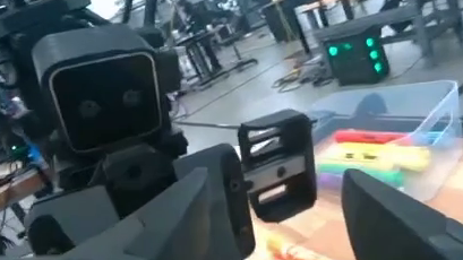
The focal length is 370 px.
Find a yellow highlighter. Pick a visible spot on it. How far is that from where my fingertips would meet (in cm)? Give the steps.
Where the fingertips would meet: at (277, 193), depth ≈ 10.9 cm
Yellow highlighter: at (405, 156), depth ≈ 40.4 cm
Forward = object depth − fingertip depth = 40.4 − 10.9 = 29.5 cm
Right of the fingertips ≈ 17.1 cm
Down from the fingertips ≈ 0.9 cm
Total distance = √(forward² + right² + down²) = √(29.5² + 17.1² + 0.9²) = 34.1 cm
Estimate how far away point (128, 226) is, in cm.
6.9
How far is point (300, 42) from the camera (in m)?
3.908
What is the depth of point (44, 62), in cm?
15.7
